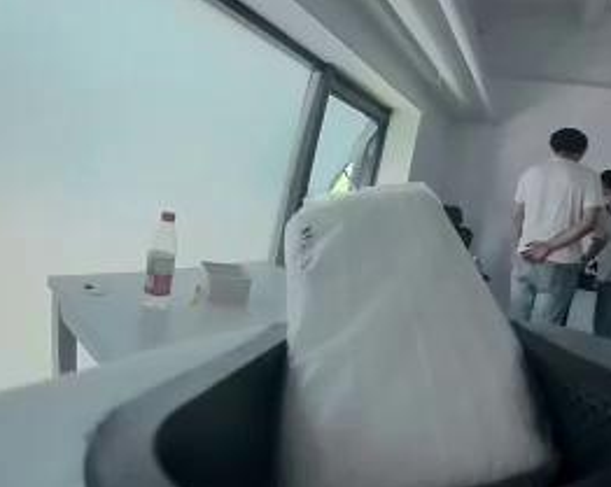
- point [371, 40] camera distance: 1.61 m
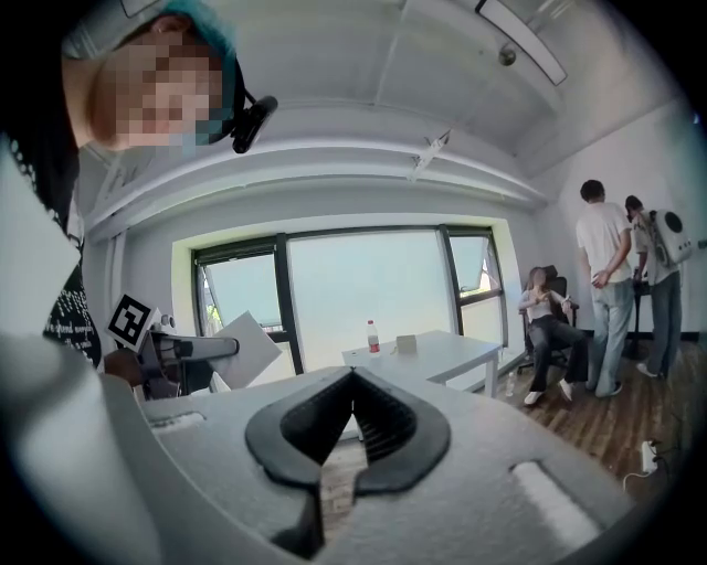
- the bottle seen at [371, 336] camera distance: 0.95 m
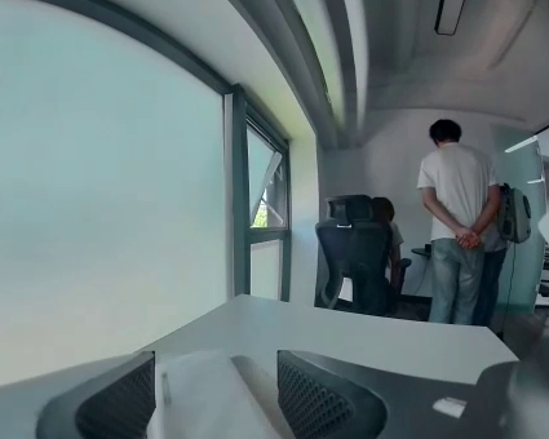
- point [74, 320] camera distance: 0.29 m
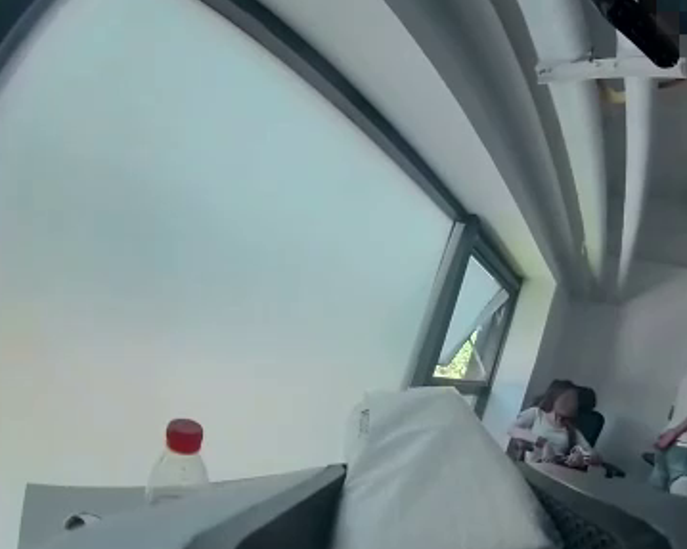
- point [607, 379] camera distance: 1.72 m
